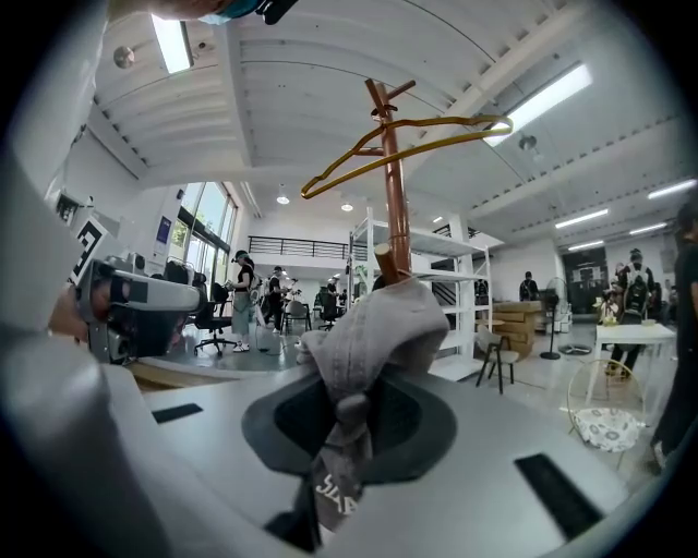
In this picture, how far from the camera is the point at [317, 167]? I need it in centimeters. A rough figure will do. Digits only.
189
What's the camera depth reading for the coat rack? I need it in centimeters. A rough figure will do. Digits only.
25
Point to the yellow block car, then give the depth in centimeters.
no yellow block car in view
